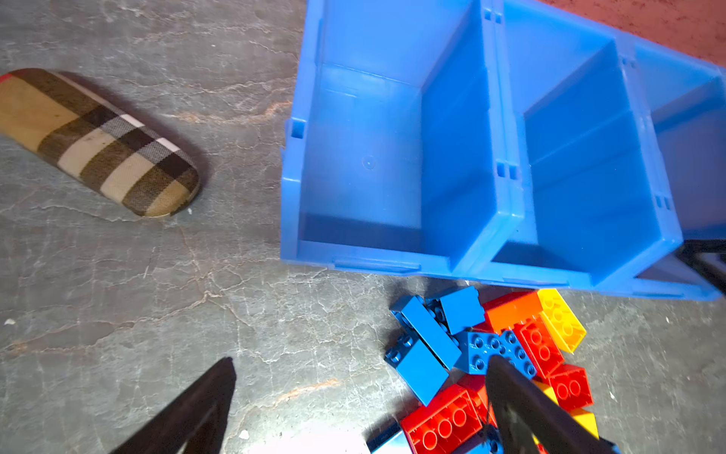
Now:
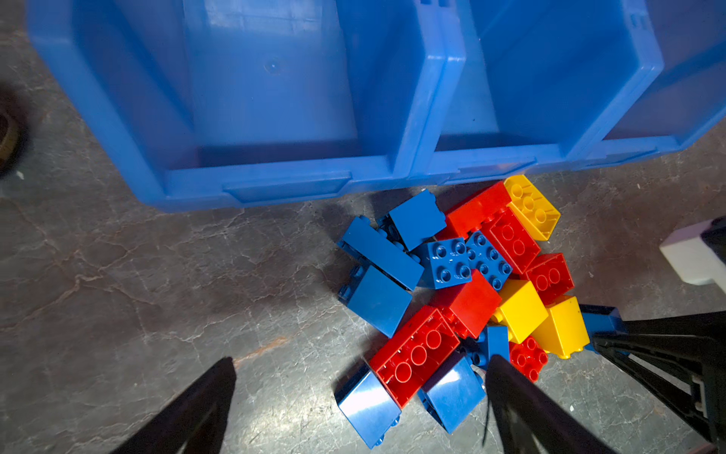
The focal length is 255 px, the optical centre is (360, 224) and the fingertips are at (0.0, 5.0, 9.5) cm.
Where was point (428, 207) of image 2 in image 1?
[472, 301]
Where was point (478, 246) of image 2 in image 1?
[509, 344]
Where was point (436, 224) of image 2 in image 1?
[477, 318]
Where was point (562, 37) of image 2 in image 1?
[601, 191]
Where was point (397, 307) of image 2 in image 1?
[435, 380]
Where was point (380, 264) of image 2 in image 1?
[427, 340]
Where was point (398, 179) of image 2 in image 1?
[454, 277]
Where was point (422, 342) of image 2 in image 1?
[449, 417]
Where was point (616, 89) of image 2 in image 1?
[641, 248]
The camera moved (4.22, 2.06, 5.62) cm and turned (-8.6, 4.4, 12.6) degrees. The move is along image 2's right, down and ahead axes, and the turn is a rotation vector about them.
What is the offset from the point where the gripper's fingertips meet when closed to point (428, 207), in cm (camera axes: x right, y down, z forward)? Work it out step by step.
Match in image 1: (472, 301)
Lens distortion: small, but non-square pixels can throw off triangulation
Depth: about 19.8 cm
Right of the camera = (x - centre x) * depth / focal length = (428 - 360) * 19.8 / 255 = 5.3 cm
Down from the camera = (y - centre y) * depth / focal length = (207 - 224) * 19.8 / 255 = -1.3 cm
Offset = (right, down, depth) - fingertips = (5.3, -1.3, 19.8) - (0.0, 5.0, 9.5) = (5.3, -6.3, 10.3) cm
Between the fingers? no
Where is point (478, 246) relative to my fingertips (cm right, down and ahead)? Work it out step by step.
Match in image 1: (509, 344)
Lens distortion: small, but non-square pixels can throw off triangulation
Depth: about 21.8 cm
Right of the camera = (x - centre x) * depth / focal length = (478 - 360) * 21.8 / 255 = 10.1 cm
Down from the camera = (y - centre y) * depth / focal length = (246 - 224) * 21.8 / 255 = 1.9 cm
Offset = (right, down, depth) - fingertips = (10.1, 1.9, 21.8) - (0.0, 5.0, 9.5) = (10.1, -3.1, 12.3) cm
Between the fingers? no
